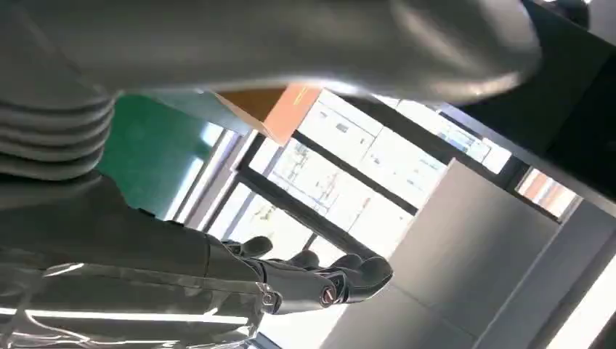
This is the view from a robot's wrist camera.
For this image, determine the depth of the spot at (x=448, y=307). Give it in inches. 103.0 inches
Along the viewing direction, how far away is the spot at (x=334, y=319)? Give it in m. 2.765 meters
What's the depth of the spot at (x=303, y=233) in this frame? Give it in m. 2.914 meters
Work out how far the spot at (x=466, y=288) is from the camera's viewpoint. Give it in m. 2.600 meters
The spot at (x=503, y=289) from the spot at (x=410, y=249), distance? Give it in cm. 81.1 centimeters
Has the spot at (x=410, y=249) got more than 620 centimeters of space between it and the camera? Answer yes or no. no
